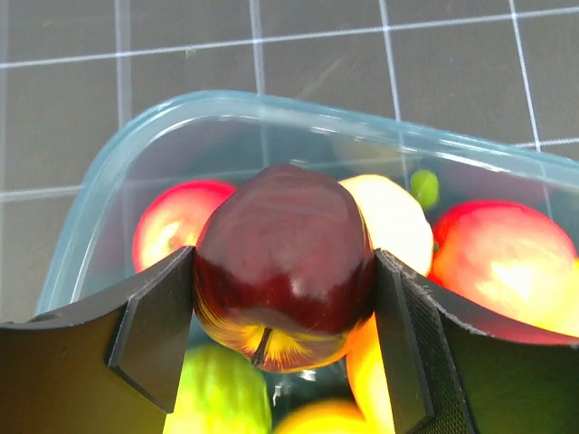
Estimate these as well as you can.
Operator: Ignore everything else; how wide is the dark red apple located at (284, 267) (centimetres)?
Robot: around 6.6 cm
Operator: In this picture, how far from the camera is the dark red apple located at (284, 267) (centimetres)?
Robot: around 11.0 cm
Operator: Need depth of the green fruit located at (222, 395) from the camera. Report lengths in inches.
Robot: around 7.7 in
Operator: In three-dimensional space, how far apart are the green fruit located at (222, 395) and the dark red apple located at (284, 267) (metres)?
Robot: around 0.126 m
